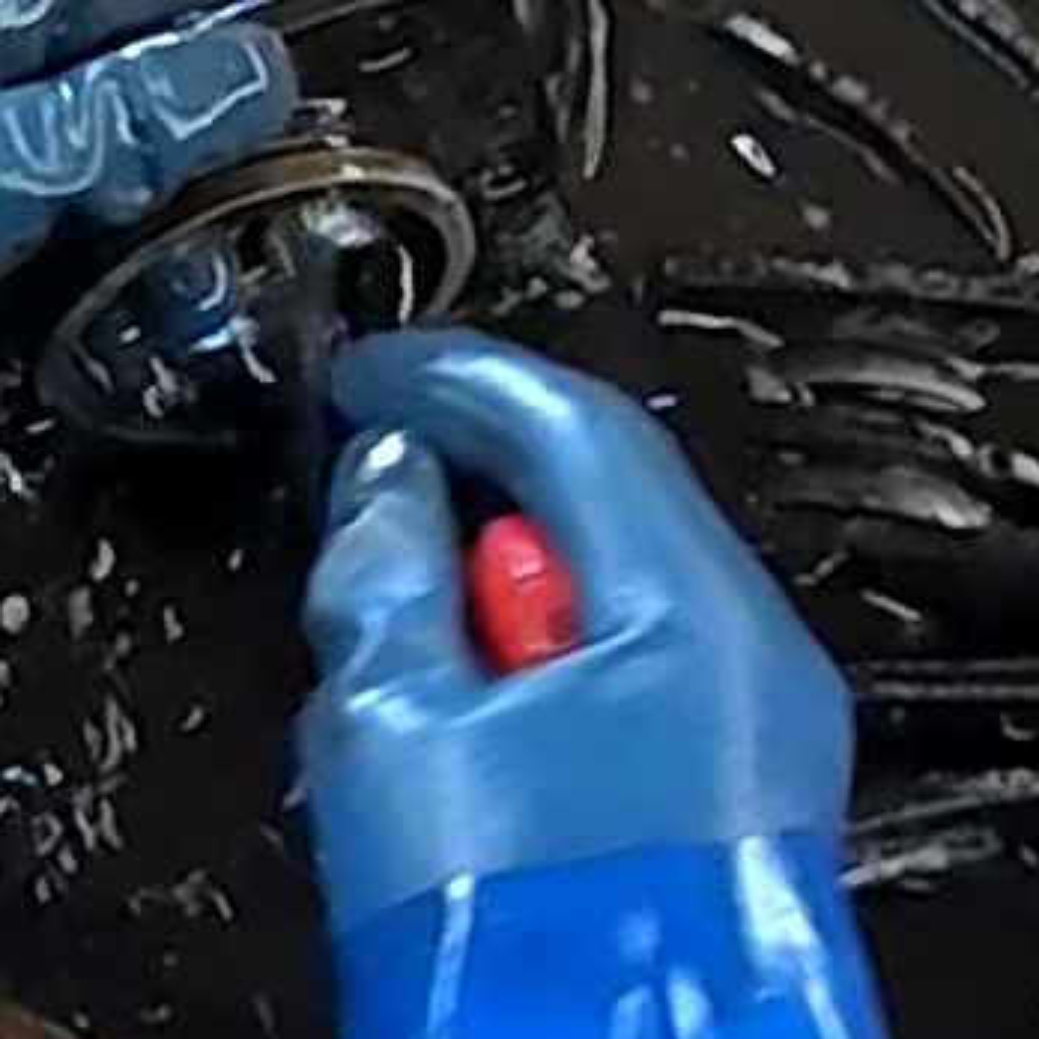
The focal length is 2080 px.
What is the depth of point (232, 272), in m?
0.458
